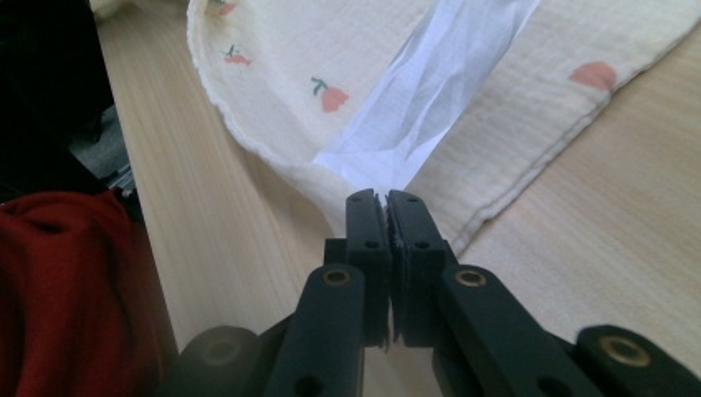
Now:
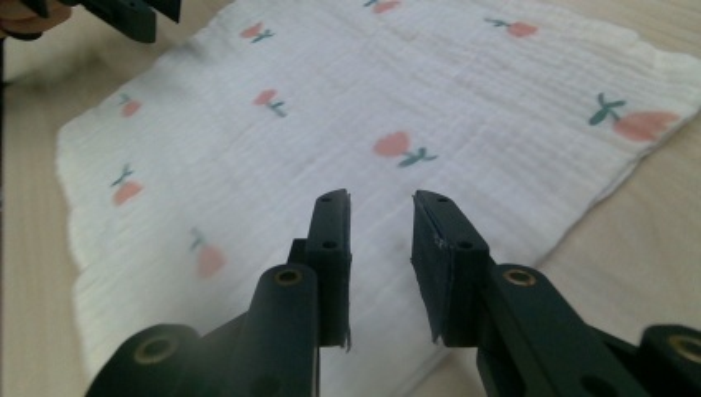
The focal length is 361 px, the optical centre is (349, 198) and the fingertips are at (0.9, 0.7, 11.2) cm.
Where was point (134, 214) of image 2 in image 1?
[252, 71]
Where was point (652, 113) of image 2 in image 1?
out of view
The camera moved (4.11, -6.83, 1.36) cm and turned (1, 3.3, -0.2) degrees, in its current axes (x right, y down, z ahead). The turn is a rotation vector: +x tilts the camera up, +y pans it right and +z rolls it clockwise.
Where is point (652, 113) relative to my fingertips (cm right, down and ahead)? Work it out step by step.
Match in image 1: out of view, so can't triangulate
Depth by eye ≈ 14.4 cm
Right of the camera = (x - centre x) × depth / focal length = (652 - 349) × 14.4 / 361 = 12.1 cm
Down from the camera = (y - centre y) × depth / focal length = (113 - 198) × 14.4 / 361 = -3.4 cm
Offset = (right, down, depth) - fingertips = (12.1, -3.4, 14.4) - (0.9, 0.7, 11.2) = (11.2, -4.1, 3.2) cm
If I closed now, would that point be between the fingertips? no
